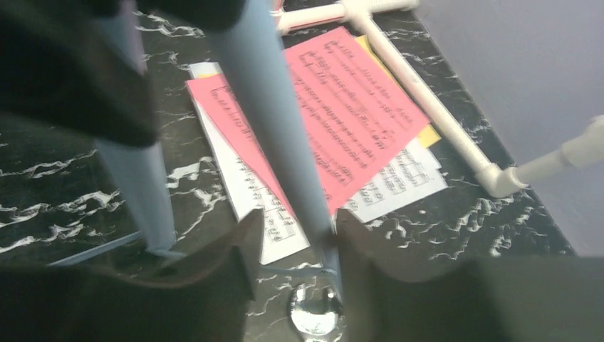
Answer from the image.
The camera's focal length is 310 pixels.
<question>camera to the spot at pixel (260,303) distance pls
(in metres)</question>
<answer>Roughly 0.273 m from the viewpoint.</answer>
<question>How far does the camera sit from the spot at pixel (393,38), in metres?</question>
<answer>The camera is 0.558 m from the spot at pixel (393,38).</answer>
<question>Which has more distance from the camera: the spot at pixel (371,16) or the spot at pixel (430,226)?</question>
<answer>The spot at pixel (371,16) is further away.</answer>
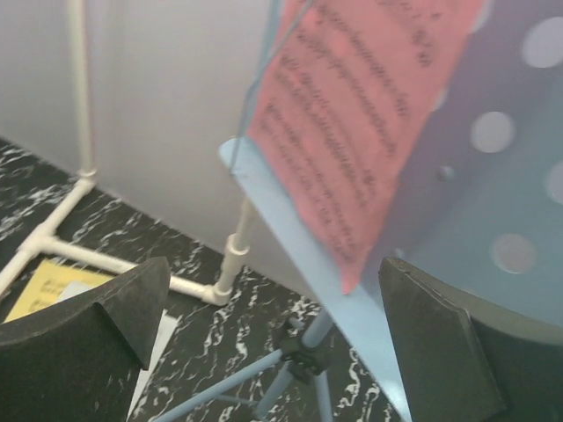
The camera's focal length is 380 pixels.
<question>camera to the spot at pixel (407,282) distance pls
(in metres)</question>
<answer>Roughly 0.116 m from the viewpoint.</answer>
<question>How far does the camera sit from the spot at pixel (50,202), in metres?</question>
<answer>The camera is 0.808 m from the spot at pixel (50,202).</answer>
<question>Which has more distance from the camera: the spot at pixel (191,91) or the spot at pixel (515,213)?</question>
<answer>The spot at pixel (191,91) is further away.</answer>
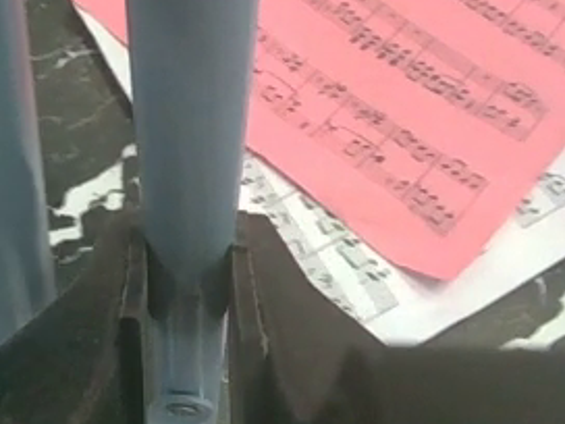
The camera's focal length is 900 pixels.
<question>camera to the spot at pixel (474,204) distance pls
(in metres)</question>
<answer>Roughly 0.355 m from the viewpoint.</answer>
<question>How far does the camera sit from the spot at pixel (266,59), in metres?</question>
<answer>The camera is 0.378 m from the spot at pixel (266,59).</answer>
